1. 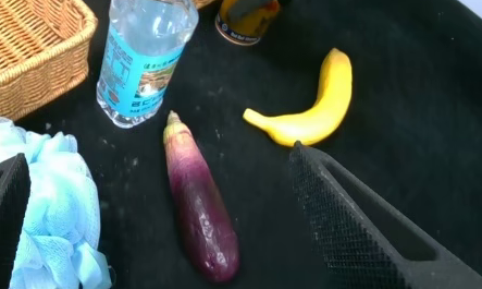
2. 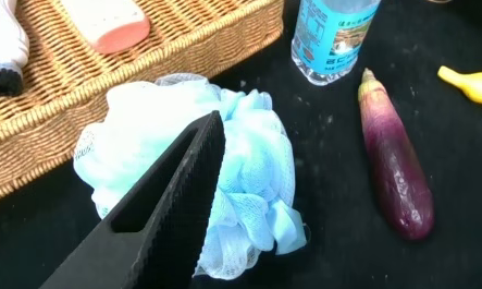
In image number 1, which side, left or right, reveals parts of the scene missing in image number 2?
right
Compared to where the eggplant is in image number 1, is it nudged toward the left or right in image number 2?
right
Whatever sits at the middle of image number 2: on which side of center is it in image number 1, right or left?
left
